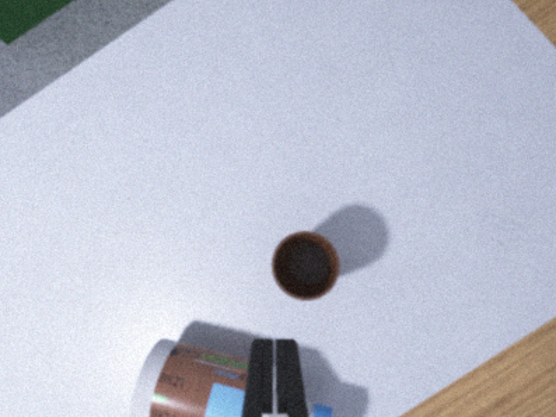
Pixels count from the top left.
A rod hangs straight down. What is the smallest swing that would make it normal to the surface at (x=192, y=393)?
19°
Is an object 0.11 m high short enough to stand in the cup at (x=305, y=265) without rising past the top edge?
no
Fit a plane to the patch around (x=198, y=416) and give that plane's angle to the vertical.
85°
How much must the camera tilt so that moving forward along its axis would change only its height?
9°
